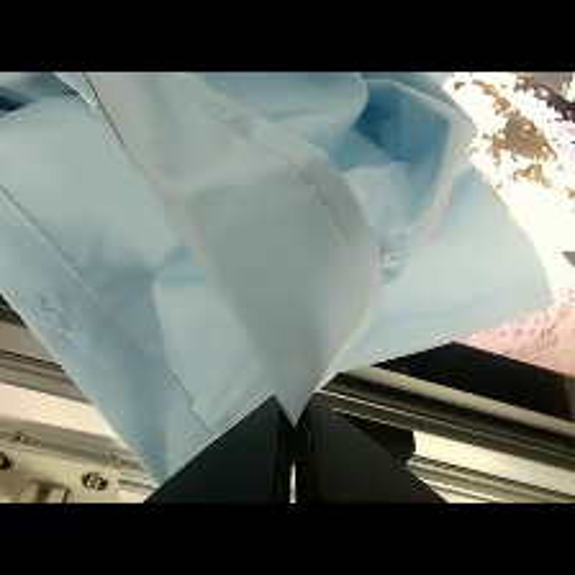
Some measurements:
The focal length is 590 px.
For the log: distance between point (555,378) and point (121,463)? Measure in centimetres. Number only.
31.9
Is point (468,93) less than 69 centimetres from the camera?
yep
Which of point (121,463) and point (501,111) is at the front, depth-wise?
point (501,111)
Give me the range from the camera to point (524,442). Measure in centimetres. Number only.
45.0
What depth does the camera see point (453,440) at? Measure in centimetres. Number only.
45.1
How far away does point (386,373) sit from the point where this was shot? Measure in centimetres. Number only.
41.3
What's the length of the vector from point (386,373) to point (468,93)? Measure in centimetres. Number only.
19.3
